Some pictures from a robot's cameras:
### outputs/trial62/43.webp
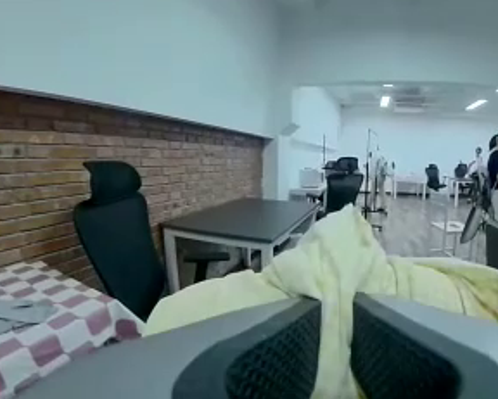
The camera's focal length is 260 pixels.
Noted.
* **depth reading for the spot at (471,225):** 1.85 metres.
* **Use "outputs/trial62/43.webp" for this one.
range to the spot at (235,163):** 2.53 metres.
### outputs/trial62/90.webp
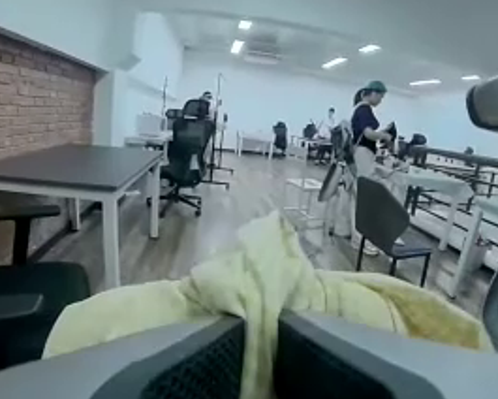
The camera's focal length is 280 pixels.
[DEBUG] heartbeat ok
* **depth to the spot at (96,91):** 2.35 metres.
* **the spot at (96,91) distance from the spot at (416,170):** 3.18 metres.
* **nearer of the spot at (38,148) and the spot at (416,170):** The spot at (38,148).
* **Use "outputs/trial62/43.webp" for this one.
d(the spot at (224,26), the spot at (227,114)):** 0.70 metres.
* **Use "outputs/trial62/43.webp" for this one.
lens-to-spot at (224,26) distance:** 1.82 metres.
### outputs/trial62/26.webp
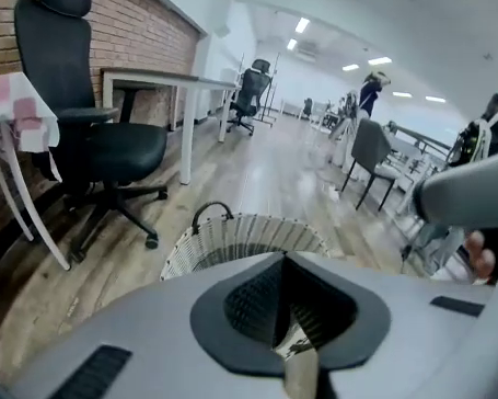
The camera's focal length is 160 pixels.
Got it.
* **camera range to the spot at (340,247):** 0.97 metres.
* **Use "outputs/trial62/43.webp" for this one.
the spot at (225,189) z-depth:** 2.40 metres.
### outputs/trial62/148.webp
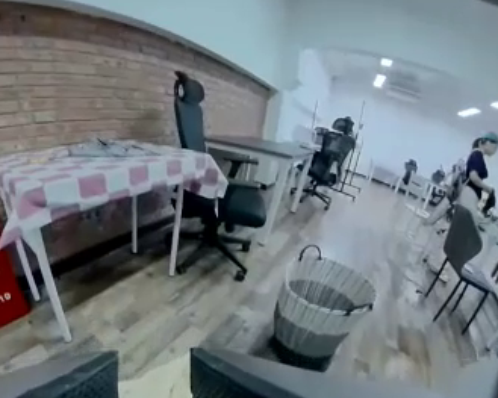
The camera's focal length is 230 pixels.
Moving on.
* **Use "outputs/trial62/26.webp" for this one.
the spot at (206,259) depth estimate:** 0.52 metres.
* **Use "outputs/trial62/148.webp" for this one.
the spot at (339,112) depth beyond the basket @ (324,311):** 5.85 metres.
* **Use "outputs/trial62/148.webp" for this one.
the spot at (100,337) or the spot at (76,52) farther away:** The spot at (76,52).
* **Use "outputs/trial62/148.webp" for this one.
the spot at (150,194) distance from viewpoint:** 1.51 metres.
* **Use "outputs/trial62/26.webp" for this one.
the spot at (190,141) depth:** 1.03 metres.
